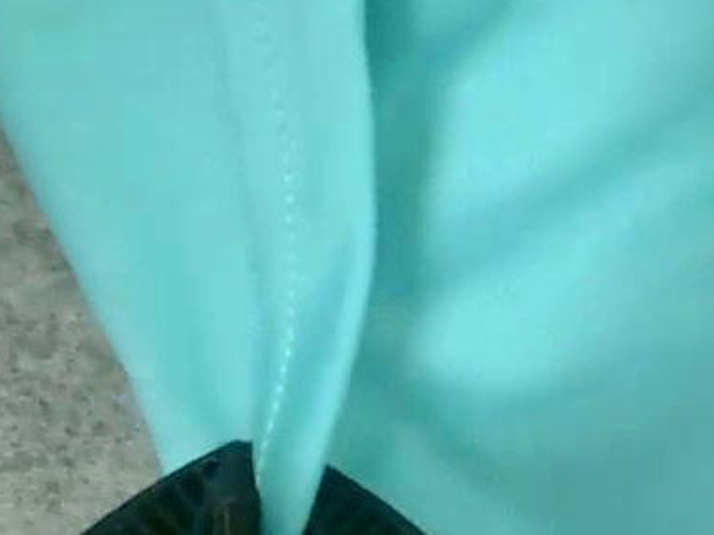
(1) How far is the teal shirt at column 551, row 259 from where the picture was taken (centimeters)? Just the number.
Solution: 11.9
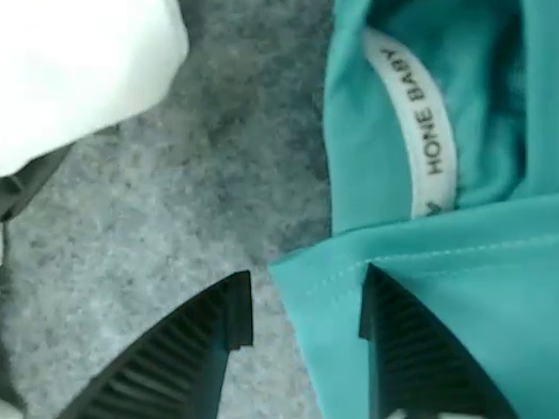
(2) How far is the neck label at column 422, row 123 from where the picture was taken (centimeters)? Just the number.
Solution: 11.3
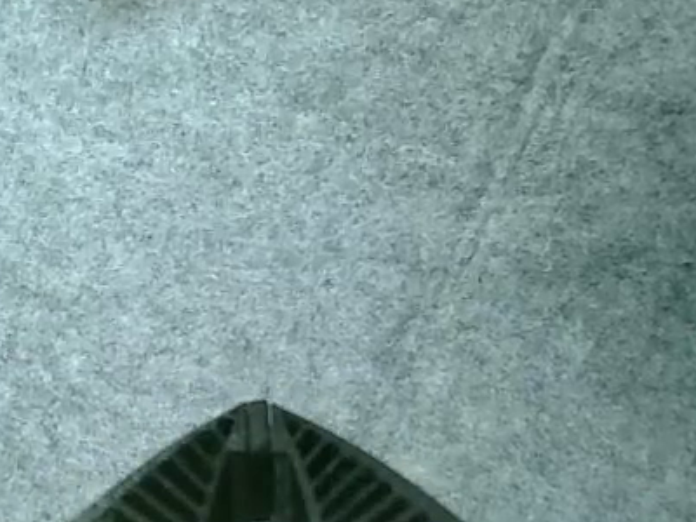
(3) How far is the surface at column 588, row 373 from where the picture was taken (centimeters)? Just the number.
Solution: 24.5
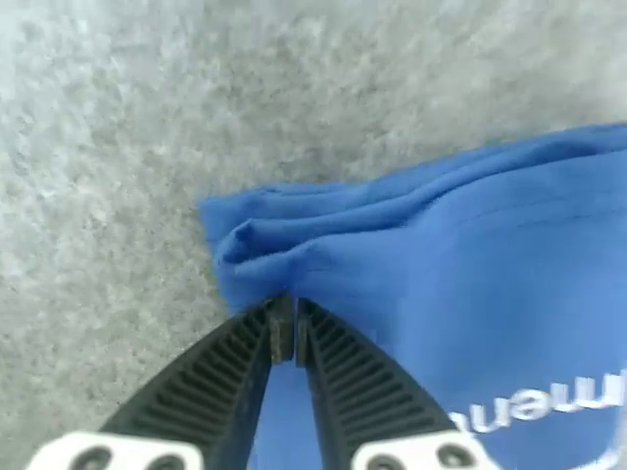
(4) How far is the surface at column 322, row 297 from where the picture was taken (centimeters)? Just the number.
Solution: 13.3
